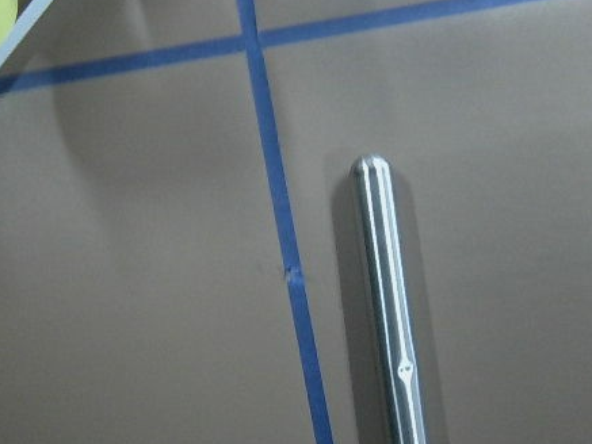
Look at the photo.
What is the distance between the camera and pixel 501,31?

36.7 centimetres.

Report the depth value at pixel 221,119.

Pixel 221,119 sits about 36.1 centimetres away.

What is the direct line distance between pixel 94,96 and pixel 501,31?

My estimate is 23.7 centimetres.

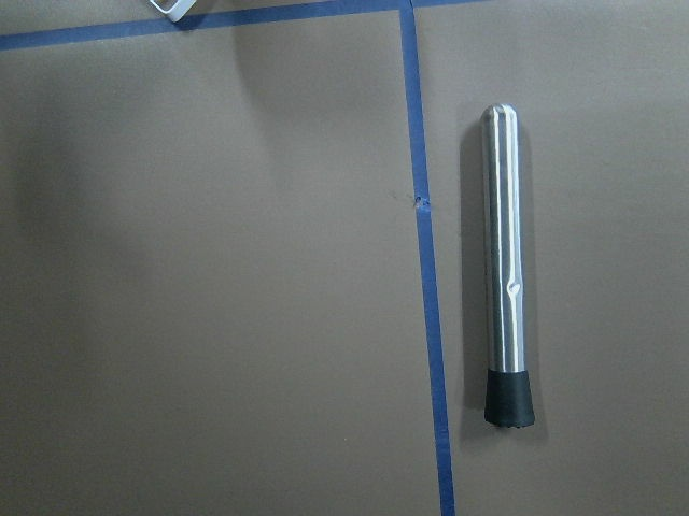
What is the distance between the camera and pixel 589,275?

34.1 centimetres.

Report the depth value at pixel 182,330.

Pixel 182,330 sits about 34.4 centimetres away.

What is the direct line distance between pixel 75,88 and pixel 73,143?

My estimate is 3.7 centimetres.

